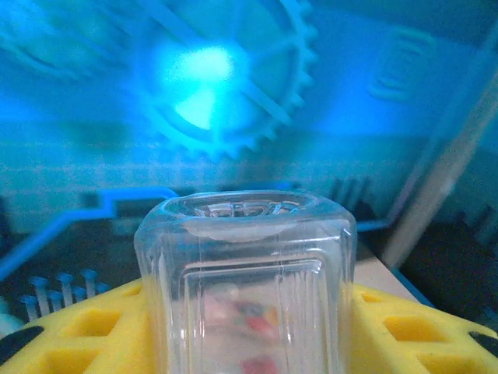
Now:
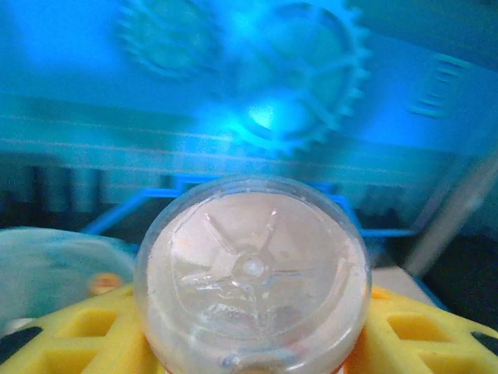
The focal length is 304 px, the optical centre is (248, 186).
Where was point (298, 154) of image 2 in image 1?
[246, 154]
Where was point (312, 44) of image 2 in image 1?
[243, 25]
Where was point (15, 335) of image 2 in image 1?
on the gripper
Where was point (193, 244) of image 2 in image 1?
moved
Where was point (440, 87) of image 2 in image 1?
[401, 66]
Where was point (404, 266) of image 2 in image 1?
[381, 257]
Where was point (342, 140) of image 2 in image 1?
[297, 134]
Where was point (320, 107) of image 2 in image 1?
[265, 98]
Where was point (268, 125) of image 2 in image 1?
[205, 124]
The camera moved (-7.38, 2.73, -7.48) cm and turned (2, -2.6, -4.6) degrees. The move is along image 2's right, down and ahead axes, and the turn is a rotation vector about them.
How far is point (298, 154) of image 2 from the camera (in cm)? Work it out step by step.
Same point in image 1: (246, 154)
Lens distortion: small
Without the rotation = (246, 154) rotated by (-2, 2.6, 4.6) degrees = (262, 165)
Shift in x = 262 − 298 = -36 px
Pixels from centre = 262 − 248 = 14 px
Depth = (focal length × move right − pixels from centre × move ahead) / shift = (304 × (-7.38) − 14 × (-7.48)) / (-36) = (-2243.52 − (-104.72)) / (-36) = -2138.8 / (-36) = 59.4 cm
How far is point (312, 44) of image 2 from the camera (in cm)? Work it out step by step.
Same point in image 1: (243, 25)
Lens distortion: small
Without the rotation = (243, 25) rotated by (-2, 2.6, 4.6) degrees = (269, 39)
Shift in x = 269 − 312 = -43 px
Pixels from centre = 269 − 248 = 21 px
Depth = (focal length × move right − pixels from centre × move ahead) / shift = (304 × (-7.38) − 21 × (-7.48)) / (-43) = (-2243.52 − (-157.08)) / (-43) = -2086.44 / (-43) = 48.5 cm
